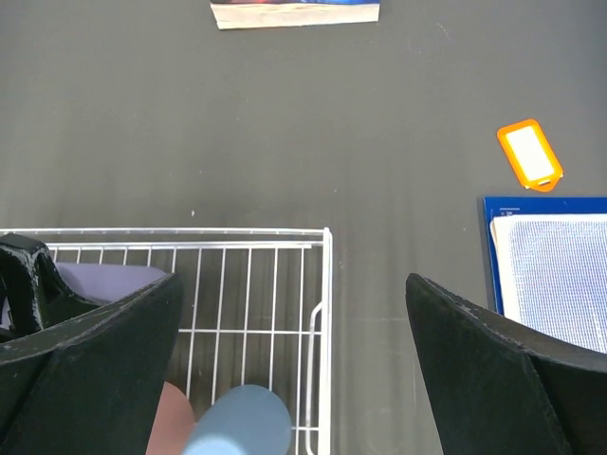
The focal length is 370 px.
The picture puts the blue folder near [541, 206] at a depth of 401 millimeters.
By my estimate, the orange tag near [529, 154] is 421 millimeters from the camera.
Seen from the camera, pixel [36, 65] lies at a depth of 502 millimeters.
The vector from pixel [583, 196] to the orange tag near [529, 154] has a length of 74 millimeters.
